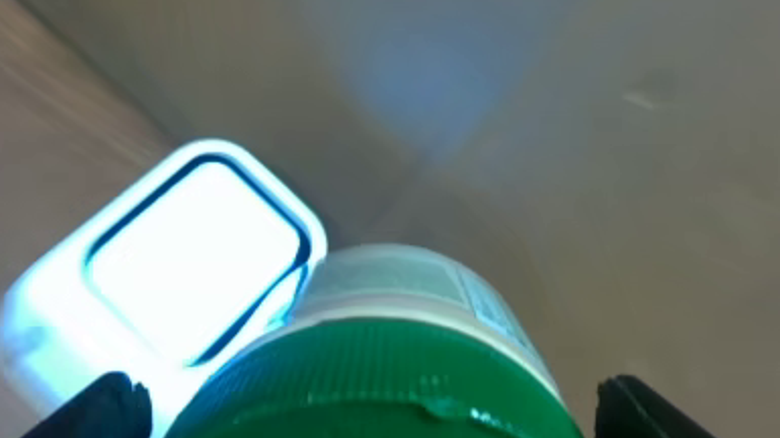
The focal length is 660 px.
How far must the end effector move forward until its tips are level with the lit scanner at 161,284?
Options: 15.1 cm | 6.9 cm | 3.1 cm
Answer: 15.1 cm
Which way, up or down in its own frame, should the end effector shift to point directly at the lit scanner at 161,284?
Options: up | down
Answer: down
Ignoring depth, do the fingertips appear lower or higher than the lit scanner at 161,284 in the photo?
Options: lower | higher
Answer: lower
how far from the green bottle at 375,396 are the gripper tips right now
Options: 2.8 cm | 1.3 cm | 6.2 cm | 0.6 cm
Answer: 2.8 cm
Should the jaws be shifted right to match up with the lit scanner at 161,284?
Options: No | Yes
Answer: No
